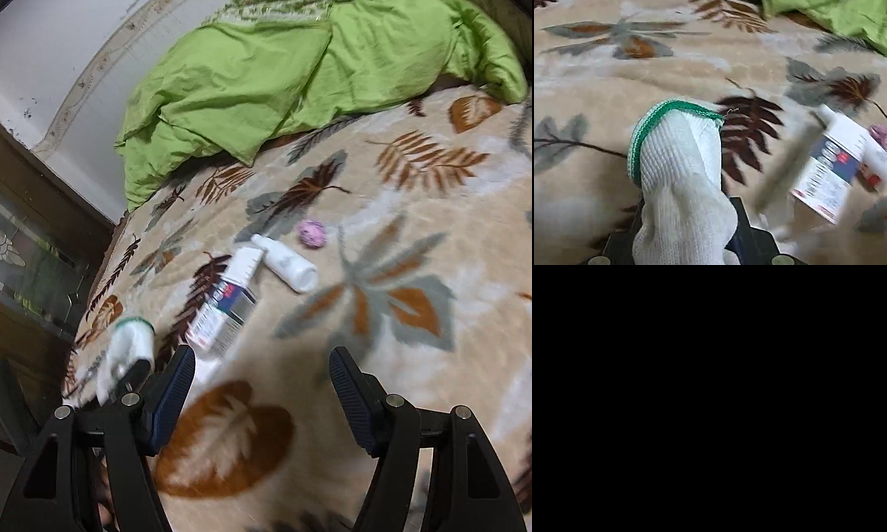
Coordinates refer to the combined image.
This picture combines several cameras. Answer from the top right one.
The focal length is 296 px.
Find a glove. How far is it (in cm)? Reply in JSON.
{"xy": [680, 224], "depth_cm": 7.9}
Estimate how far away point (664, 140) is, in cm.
11.0
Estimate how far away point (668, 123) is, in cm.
11.9
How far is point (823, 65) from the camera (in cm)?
35.0
